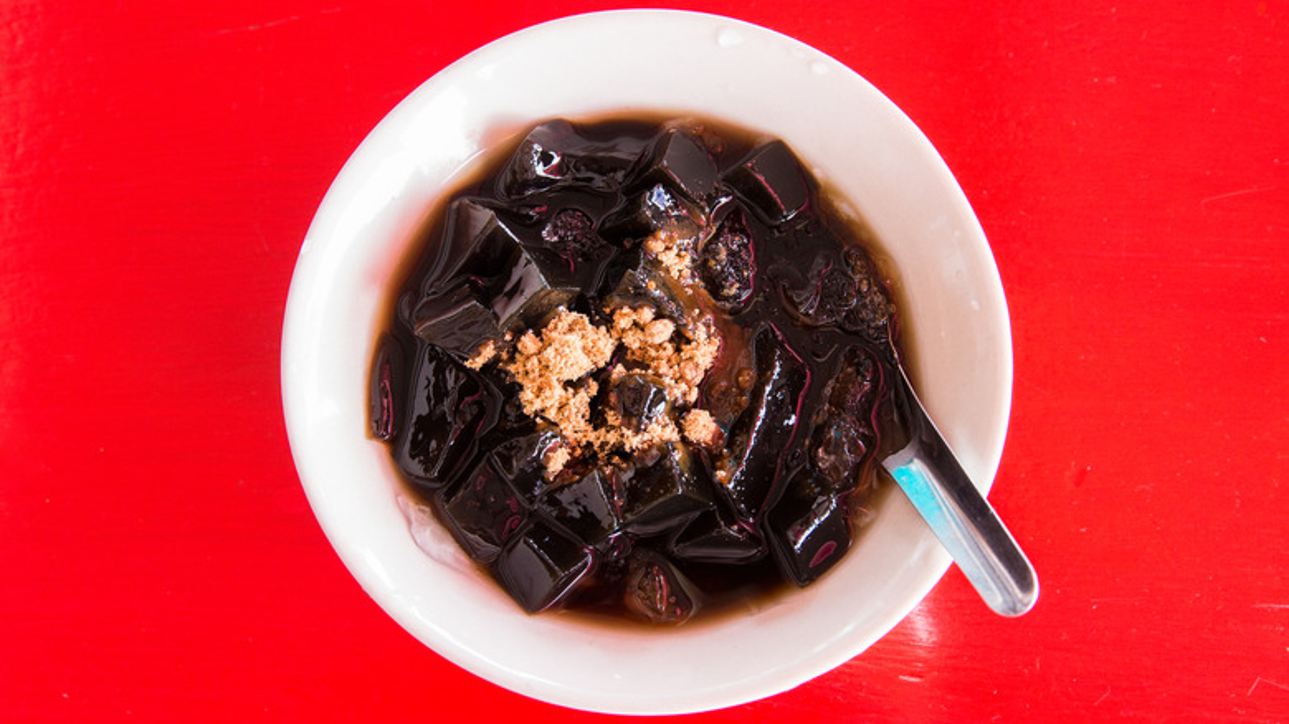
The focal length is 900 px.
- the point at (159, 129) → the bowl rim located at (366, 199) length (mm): 98
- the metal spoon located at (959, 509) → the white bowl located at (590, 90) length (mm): 120
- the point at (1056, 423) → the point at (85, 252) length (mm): 268
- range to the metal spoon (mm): 184
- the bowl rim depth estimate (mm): 186
